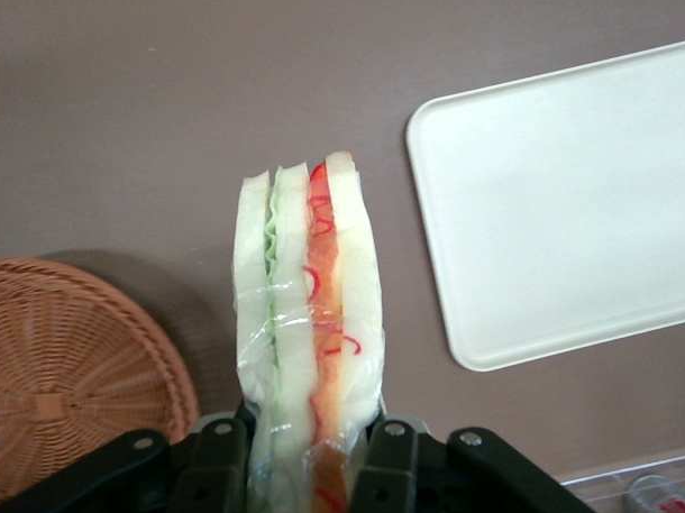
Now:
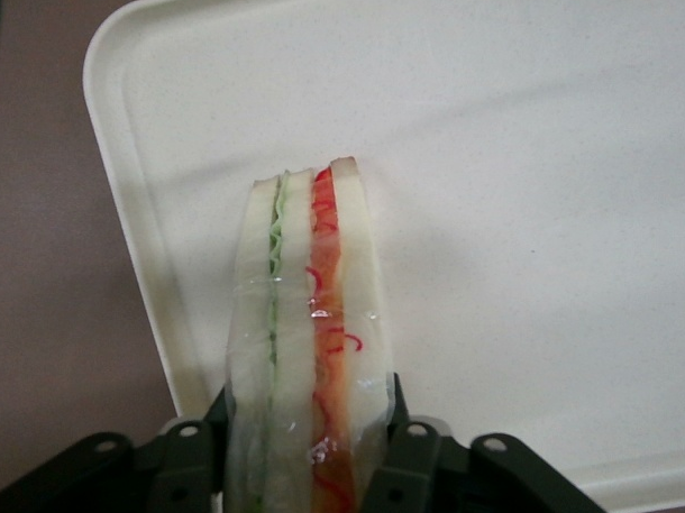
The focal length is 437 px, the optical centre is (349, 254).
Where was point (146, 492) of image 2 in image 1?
on the gripper
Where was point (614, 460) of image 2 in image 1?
[642, 310]
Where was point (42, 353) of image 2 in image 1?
hidden
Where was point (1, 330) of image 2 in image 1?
hidden
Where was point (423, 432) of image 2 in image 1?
on the gripper
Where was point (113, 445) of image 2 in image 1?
on the gripper
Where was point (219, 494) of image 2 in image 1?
on the gripper
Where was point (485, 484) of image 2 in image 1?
on the gripper
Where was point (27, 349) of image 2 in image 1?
hidden
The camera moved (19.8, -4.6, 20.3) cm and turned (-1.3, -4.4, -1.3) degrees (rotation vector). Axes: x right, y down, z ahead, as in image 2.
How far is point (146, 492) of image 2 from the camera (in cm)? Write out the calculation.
Same point in image 1: it moves with the camera, so can't triangulate
Depth by eye ~ 10.1 cm
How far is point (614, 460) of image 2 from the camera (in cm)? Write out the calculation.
Same point in image 1: (642, 310)
Lens distortion: small
With the camera's turn undone = (642, 310) rotated by (1.3, 4.4, 1.3) degrees = (691, 310)
Disparity in y = 310 - 460 = -150 px
Pixels from centre = 310 - 254 = 56 px
Depth = (focal length * move down - pixels from centre * move ahead) / disparity = (437 * (-4.6) - 56 * 20.3) / (-150) = (-2010.2 - 1136.8) / (-150) = -3147 / (-150) = 21.0 cm
